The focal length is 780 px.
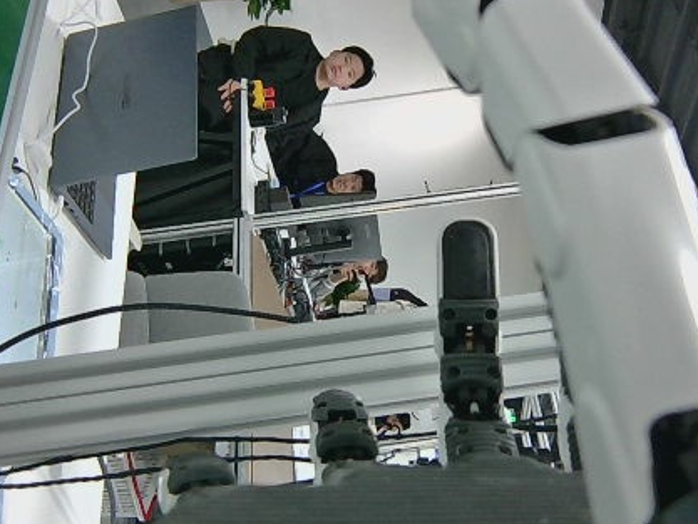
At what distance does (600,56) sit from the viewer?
10.4 centimetres

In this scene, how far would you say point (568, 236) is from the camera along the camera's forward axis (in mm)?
97

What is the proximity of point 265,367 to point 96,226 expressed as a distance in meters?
0.911

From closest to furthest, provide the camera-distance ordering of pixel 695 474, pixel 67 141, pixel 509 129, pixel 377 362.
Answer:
1. pixel 695 474
2. pixel 509 129
3. pixel 377 362
4. pixel 67 141

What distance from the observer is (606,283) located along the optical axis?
92mm

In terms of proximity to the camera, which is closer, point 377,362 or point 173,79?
point 377,362

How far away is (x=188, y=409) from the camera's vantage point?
0.491 meters

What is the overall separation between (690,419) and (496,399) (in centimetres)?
13.7

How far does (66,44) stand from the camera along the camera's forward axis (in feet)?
4.267

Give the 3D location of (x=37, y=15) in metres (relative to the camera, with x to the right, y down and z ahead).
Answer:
(-0.206, -0.164, 0.527)

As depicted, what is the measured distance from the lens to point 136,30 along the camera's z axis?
1.300 metres

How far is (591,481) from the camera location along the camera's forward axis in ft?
0.304

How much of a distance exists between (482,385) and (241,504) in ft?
0.382

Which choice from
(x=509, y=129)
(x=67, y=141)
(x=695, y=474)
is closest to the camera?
(x=695, y=474)

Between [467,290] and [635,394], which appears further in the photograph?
[467,290]

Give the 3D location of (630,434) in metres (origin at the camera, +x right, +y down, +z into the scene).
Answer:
(0.032, 0.020, 0.087)

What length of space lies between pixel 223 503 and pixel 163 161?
3.523 feet

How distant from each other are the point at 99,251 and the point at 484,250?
3.887ft

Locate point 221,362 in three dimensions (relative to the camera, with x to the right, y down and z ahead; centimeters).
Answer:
(-8.1, 6.4, 50.3)

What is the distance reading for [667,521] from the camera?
0.083 meters

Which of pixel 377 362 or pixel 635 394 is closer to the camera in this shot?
pixel 635 394

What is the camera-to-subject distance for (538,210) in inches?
4.04
